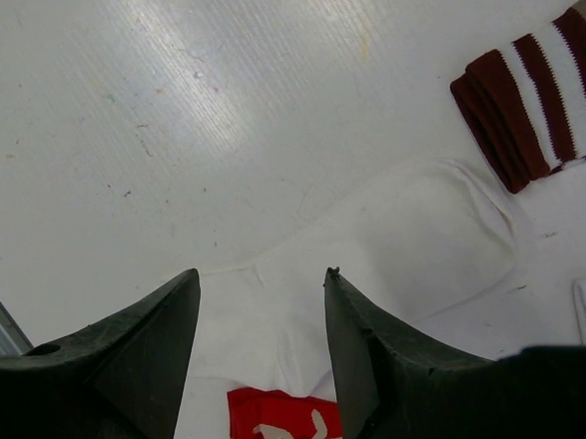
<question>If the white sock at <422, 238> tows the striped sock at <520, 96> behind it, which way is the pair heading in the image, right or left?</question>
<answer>Left</answer>
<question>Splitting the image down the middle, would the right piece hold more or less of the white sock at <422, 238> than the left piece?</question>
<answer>More</answer>
